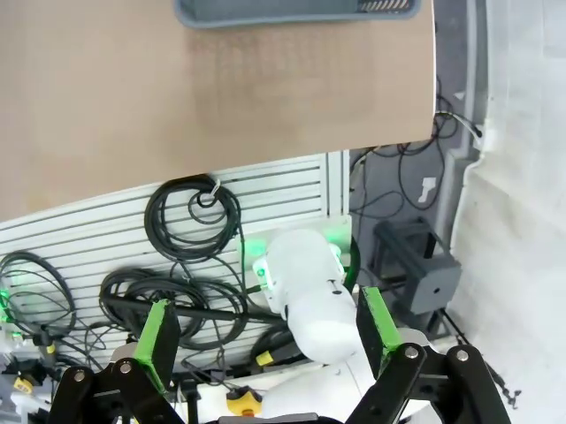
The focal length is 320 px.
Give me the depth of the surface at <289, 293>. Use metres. 0.532 m
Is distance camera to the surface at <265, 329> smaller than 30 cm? nope
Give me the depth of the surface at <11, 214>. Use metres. 0.359 m
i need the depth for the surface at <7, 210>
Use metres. 0.355 m
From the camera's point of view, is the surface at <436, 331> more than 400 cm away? nope
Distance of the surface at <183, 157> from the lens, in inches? 15.3 in
